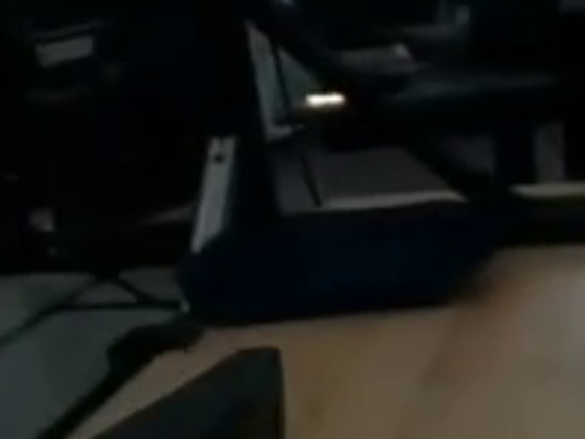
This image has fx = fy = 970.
Measured point to point, the surface at (331, 220) and the surface at (185, 333) are 0.186 m apart.
From the lens, the surface at (432, 140) is about 0.779 m away.
A straight line from the surface at (432, 140) to the surface at (467, 226) would be 0.082 m long.
The camera depth at the surface at (360, 274) is 0.704 m.
In this photo, of the surface at (455, 422) and the surface at (331, 220), the more distant one is the surface at (331, 220).
The surface at (360, 274) and the surface at (455, 422) are 0.209 m apart.
The camera is separated from the surface at (467, 226) by 0.742 m.
The camera's distance to the surface at (182, 348) comes out to 0.688 m.
